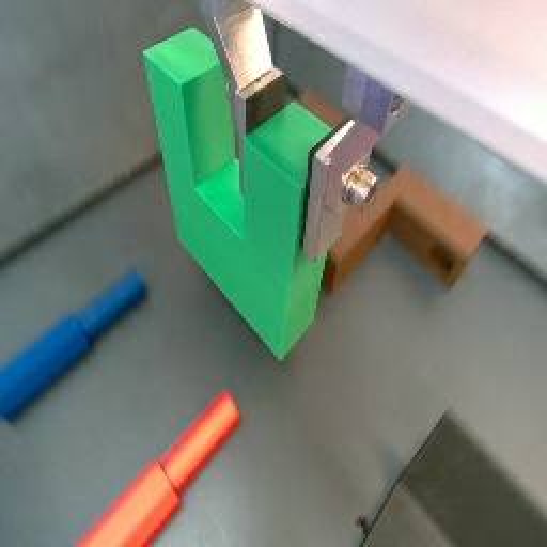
the surface at x=327, y=321 behind the red cylinder located at x=172, y=477 (depth) ... 6.6 cm
the surface at x=195, y=479 distance from viewpoint ... 19.0 cm
the blue cylinder located at x=65, y=349 distance from lens ... 20.7 cm
the surface at x=39, y=86 depth (from camera) ... 25.5 cm
farther one between the surface at x=33, y=75 and the surface at x=526, y=466 ... the surface at x=33, y=75
the surface at x=112, y=364 depth estimate ... 22.0 cm
straight-line distance the red cylinder located at x=172, y=477 to the blue cylinder located at x=65, y=349 ... 9.4 cm
